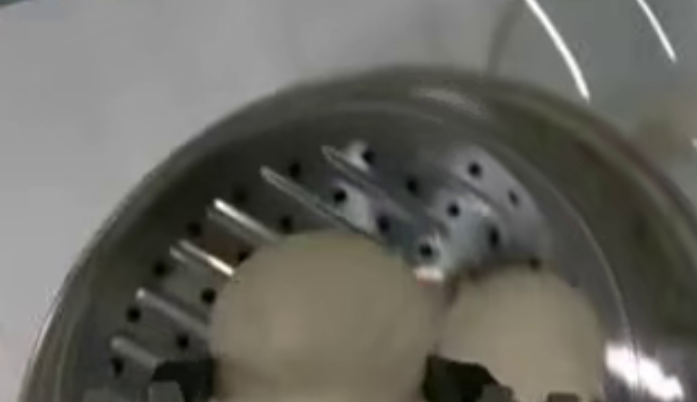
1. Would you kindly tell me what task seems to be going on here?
Picking up a bun-like item
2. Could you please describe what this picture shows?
Two pale, rounded items that look like steamed buns sit in a round metal pan with a perforated, slotted base, with dark gripper parts visible at the bottom edge.
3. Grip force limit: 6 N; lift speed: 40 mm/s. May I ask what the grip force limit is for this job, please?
6 N
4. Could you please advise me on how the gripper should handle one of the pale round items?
Grip it gently from the sides, as it looks soft and could be squashed.
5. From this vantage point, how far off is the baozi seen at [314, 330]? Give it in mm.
226 millimeters
